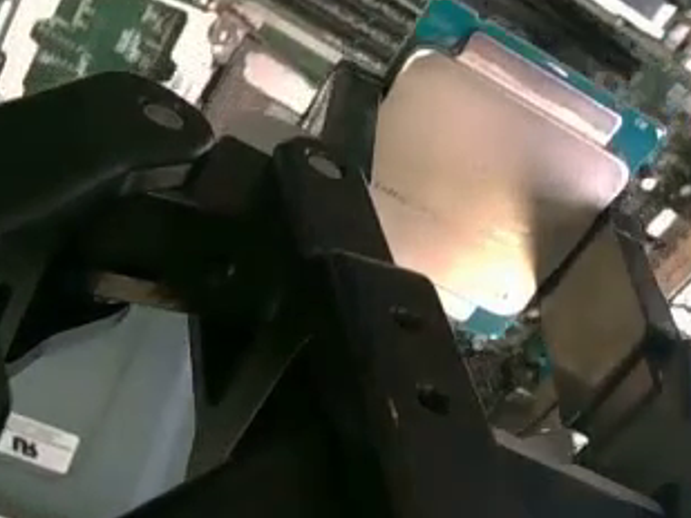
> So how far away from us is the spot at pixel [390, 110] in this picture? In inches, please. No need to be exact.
around 5 inches
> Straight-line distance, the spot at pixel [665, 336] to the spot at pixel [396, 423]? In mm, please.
around 62 millimetres
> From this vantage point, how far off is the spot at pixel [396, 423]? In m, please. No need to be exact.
around 0.07 metres
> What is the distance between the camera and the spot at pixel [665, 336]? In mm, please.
around 120 millimetres
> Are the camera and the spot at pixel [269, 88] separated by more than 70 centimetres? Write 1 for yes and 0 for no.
0
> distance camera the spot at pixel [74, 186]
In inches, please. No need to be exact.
around 4 inches
